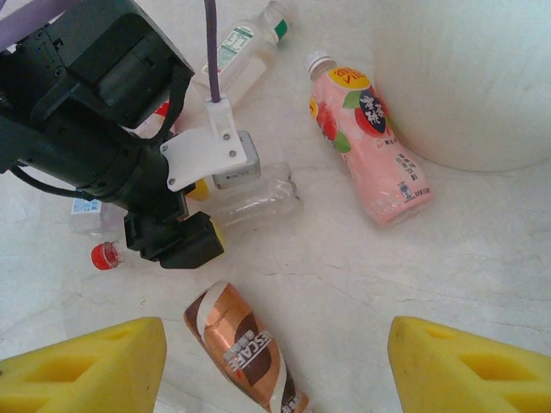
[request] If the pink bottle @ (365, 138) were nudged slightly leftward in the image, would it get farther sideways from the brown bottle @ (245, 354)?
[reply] No
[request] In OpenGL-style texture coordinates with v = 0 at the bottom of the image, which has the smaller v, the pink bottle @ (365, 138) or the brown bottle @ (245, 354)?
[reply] The brown bottle
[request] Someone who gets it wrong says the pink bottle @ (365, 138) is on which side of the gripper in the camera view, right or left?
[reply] Left
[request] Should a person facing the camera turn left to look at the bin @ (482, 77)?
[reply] Yes
